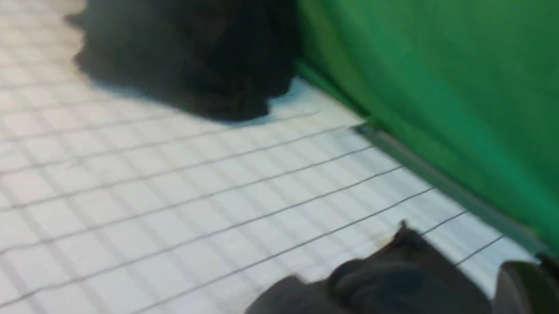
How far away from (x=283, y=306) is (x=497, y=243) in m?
0.328

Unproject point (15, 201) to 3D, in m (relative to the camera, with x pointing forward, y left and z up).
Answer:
(0.534, 0.220, -0.037)

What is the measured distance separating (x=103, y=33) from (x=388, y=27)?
0.356 m

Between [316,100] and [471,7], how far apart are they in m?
0.238

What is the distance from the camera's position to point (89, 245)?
50.9 cm

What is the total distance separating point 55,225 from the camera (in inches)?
20.47

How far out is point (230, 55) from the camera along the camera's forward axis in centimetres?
75.1

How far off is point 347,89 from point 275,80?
4.62 inches

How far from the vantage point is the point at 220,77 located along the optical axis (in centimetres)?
74.2

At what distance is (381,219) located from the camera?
651mm

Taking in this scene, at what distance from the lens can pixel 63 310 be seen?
45.2 centimetres

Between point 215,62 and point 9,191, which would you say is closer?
point 9,191

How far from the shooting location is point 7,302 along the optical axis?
1.468 feet

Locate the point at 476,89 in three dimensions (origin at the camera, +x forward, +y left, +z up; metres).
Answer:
(0.741, -0.239, 0.081)

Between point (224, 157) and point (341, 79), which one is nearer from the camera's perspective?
point (224, 157)

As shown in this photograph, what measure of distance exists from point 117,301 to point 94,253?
0.175ft

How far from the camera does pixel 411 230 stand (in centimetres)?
60.3

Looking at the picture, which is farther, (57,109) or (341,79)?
(341,79)

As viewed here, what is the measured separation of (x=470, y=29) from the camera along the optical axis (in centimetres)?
73.2

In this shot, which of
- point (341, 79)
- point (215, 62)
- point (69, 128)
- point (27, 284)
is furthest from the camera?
point (341, 79)

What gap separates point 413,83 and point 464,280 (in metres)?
0.308

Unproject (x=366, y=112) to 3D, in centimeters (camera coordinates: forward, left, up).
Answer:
(84.5, -11.9, 6.1)

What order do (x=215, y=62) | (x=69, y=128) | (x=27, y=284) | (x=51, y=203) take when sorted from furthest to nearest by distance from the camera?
(x=215, y=62)
(x=69, y=128)
(x=51, y=203)
(x=27, y=284)
